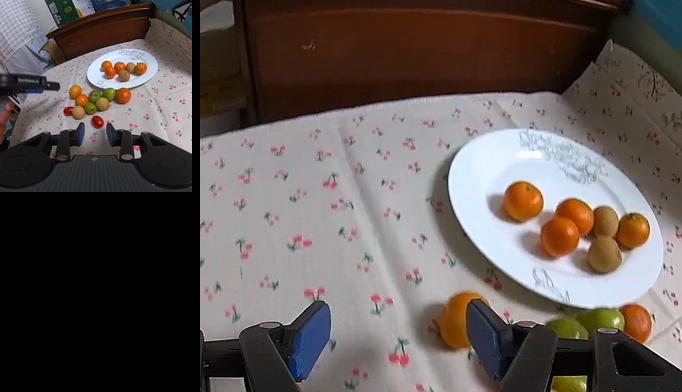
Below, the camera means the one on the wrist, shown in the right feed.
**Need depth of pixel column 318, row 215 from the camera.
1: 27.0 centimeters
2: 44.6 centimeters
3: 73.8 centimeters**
1

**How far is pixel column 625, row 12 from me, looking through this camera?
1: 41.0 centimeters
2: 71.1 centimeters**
1

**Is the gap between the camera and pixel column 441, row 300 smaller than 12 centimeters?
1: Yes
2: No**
2

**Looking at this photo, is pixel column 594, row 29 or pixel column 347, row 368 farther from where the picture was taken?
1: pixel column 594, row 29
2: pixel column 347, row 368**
1

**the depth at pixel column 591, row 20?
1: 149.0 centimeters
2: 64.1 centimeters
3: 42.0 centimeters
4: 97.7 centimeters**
3

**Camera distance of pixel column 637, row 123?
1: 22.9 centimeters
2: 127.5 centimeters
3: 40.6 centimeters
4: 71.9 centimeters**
3

